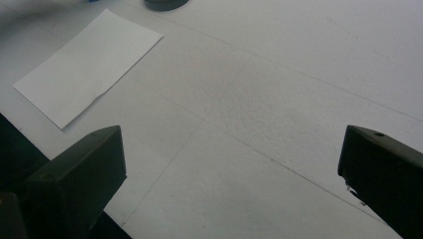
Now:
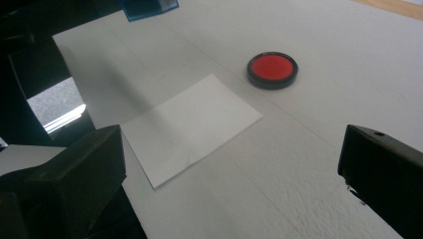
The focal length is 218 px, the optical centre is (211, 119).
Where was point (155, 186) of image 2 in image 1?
[62, 127]
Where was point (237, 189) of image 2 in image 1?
[147, 104]
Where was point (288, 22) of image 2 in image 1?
out of view
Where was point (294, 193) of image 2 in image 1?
[199, 92]
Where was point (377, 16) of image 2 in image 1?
out of view
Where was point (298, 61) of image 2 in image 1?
out of view
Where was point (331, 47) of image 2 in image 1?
out of view
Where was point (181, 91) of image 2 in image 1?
[75, 33]
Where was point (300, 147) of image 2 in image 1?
[201, 53]
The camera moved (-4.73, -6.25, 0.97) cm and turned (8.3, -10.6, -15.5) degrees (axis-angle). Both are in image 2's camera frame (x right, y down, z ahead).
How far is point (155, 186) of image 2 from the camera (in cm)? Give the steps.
In image 1: (62, 127)
Lens distortion: small
Corrected for the turn = (62, 127) rotated by (-8.3, 10.6, 15.5) degrees = (113, 125)
Disparity in y = 125 − 186 = -61 px
Pixels from centre = 125 − 119 = 6 px
Depth = (focal length × move down − pixels from centre × move ahead) / disparity = (218 × (-6.25) − 6 × 0.97) / (-61) = (-1362.5 − 5.82) / (-61) = -1368.32 / (-61) = 22.4 cm
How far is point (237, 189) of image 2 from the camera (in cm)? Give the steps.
In image 1: (147, 104)
Lens distortion: small
Corrected for the turn = (147, 104) rotated by (-8.3, 10.6, 15.5) degrees = (191, 125)
Disparity in y = 125 − 189 = -64 px
Pixels from centre = 125 − 119 = 6 px
Depth = (focal length × move down − pixels from centre × move ahead) / disparity = (218 × (-6.25) − 6 × 0.97) / (-64) = (-1362.5 − 5.82) / (-64) = -1368.32 / (-64) = 21.4 cm
